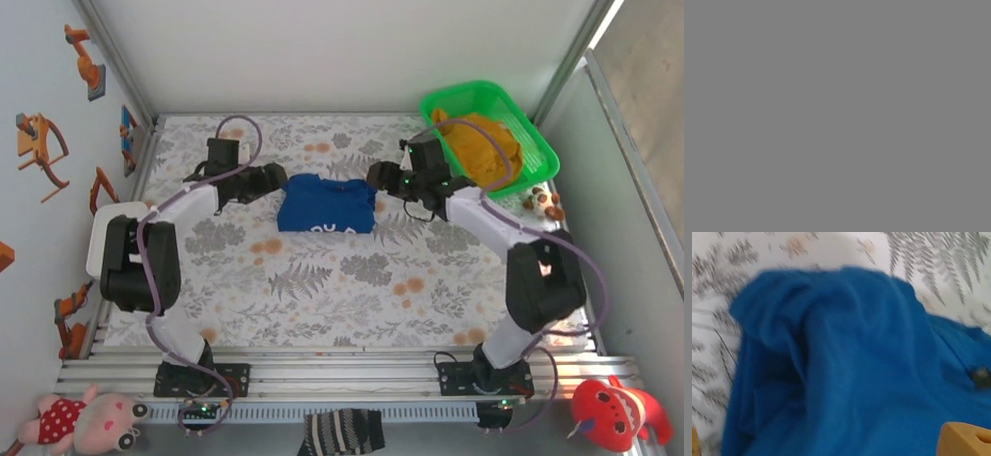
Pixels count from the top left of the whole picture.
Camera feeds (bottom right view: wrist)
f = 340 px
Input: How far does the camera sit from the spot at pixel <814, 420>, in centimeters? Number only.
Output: 14.6
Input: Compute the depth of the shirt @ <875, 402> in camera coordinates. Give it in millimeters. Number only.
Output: 172
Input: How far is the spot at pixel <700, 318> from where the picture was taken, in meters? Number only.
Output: 0.170
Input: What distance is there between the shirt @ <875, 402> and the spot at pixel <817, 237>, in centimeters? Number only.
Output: 11.3
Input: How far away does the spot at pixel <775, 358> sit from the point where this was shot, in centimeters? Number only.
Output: 18.0
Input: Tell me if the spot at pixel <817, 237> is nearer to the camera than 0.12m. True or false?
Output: false
